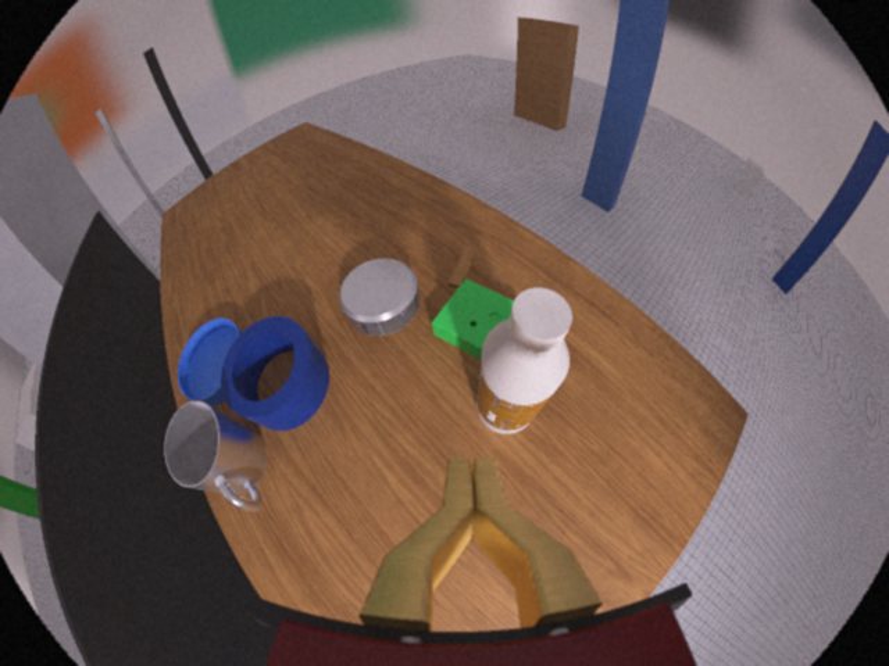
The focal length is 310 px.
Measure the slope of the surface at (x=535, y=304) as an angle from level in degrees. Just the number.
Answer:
0
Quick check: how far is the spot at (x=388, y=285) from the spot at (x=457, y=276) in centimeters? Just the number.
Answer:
8
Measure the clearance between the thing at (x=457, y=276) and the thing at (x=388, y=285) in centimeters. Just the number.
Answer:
3
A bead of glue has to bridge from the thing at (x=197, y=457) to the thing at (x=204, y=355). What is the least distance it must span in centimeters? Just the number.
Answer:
4
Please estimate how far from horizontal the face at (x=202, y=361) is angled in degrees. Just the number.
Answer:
0
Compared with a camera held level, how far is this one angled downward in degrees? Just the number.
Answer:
60
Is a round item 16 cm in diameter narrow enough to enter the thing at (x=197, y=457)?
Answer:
no
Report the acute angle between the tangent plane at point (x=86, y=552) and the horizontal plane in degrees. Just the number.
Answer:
90
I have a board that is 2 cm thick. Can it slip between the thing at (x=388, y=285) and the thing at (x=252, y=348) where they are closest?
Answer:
yes
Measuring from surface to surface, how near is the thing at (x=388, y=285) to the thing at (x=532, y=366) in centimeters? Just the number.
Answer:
10
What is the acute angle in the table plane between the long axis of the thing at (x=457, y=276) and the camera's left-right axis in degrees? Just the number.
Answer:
69
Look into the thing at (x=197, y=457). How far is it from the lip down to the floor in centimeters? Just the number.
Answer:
7
